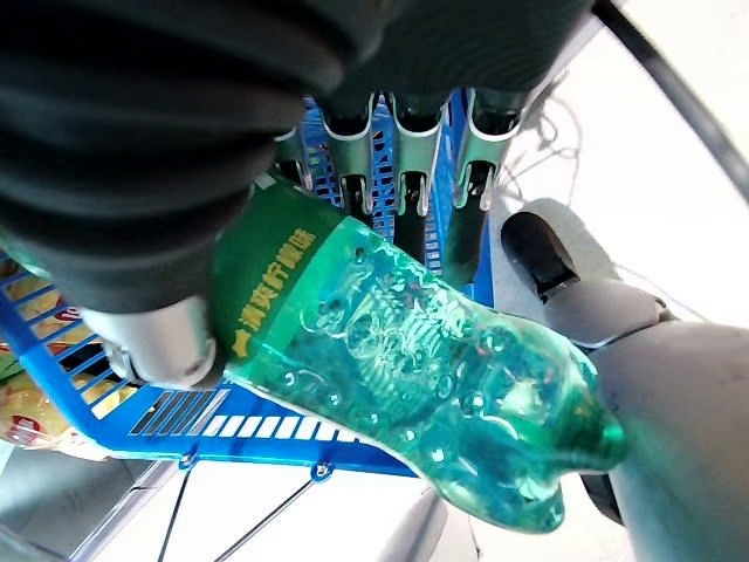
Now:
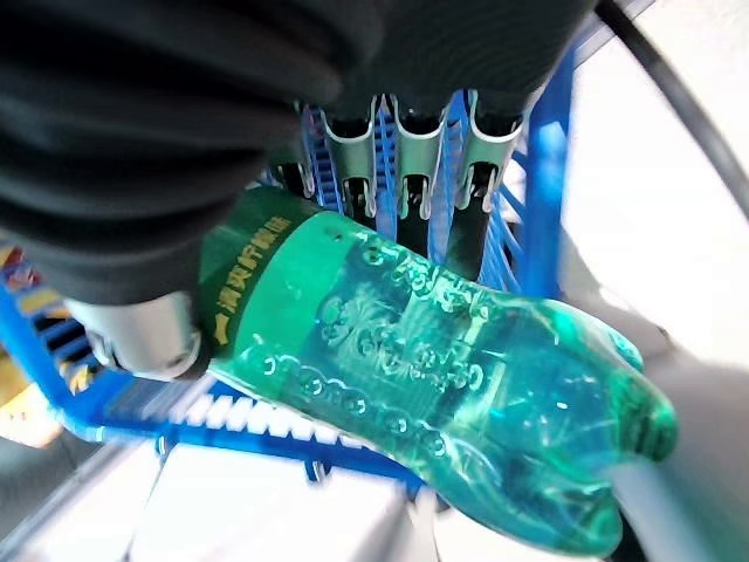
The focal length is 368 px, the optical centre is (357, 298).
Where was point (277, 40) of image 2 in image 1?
on the gripper
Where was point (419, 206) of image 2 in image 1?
moved
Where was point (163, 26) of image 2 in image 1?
on the gripper
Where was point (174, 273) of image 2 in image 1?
on the gripper
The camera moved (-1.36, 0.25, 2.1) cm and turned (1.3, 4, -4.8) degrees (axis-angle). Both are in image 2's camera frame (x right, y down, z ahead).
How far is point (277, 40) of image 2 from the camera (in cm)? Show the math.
In image 1: it moves with the camera, so can't triangulate
Depth by eye ≈ 4.7 cm
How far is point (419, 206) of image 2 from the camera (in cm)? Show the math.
In image 1: it moved, so can't triangulate
Depth by eye ≈ 14.7 cm
